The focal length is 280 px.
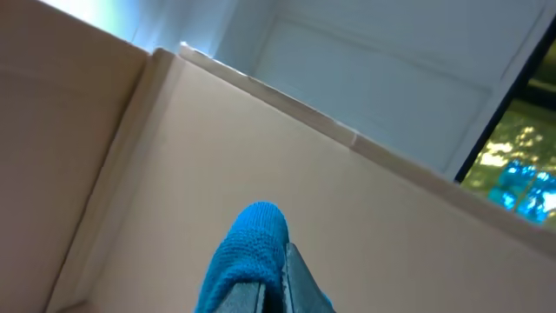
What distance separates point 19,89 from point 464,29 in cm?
247.9

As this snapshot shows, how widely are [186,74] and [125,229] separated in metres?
0.470

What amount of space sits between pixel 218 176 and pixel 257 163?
0.359ft

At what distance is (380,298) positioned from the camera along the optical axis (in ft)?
1.599

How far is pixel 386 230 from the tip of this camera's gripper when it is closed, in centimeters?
44.7

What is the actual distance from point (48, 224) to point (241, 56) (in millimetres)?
1939

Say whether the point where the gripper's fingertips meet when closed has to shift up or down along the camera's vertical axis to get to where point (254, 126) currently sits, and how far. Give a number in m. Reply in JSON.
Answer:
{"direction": "up", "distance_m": 0.101}

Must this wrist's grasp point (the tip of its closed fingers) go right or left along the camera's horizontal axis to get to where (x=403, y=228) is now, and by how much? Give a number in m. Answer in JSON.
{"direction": "right", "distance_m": 0.213}

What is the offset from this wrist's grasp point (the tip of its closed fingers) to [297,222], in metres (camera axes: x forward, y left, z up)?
(0.469, -0.038, -0.096)

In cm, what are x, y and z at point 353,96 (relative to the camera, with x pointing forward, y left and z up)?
(234.6, -61.9, 50.8)

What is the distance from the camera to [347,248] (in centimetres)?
51.8

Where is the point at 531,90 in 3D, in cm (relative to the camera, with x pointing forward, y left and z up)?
(190.3, -172.2, 45.2)

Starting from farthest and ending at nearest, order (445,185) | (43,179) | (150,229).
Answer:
(150,229) > (43,179) > (445,185)

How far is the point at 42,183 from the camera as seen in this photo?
0.630m

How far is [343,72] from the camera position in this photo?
239.0cm

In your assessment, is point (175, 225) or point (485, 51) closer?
point (175, 225)

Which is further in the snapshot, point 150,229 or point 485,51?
point 485,51

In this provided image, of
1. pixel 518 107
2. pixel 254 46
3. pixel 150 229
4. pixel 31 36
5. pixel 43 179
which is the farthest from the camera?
pixel 254 46

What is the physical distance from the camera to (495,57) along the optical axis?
6.315ft

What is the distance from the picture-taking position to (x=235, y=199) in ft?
2.076

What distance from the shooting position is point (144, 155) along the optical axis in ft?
2.533

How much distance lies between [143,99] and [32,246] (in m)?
0.439

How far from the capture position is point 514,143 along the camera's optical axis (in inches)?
76.39

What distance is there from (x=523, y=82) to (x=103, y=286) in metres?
2.622

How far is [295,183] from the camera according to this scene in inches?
22.47

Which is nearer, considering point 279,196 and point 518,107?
point 279,196

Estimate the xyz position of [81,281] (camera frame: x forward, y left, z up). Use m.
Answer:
(0.808, 0.572, -0.359)
